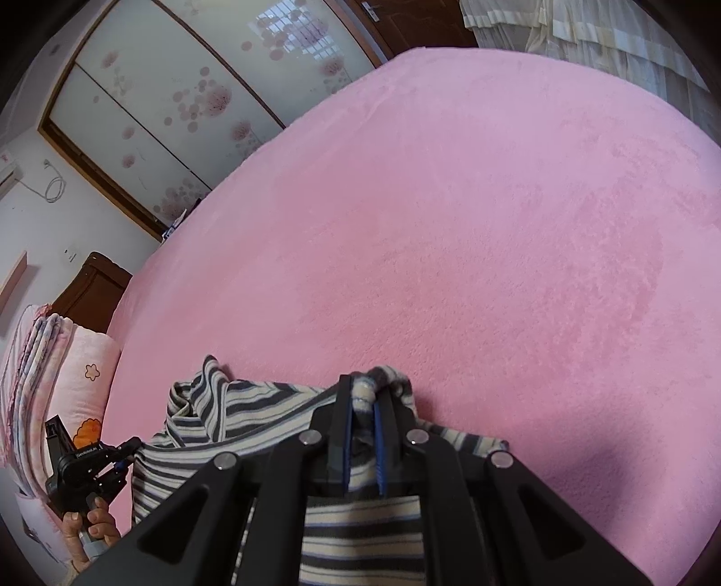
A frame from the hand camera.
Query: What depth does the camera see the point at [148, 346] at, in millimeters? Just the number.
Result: 485
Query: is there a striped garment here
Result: Yes
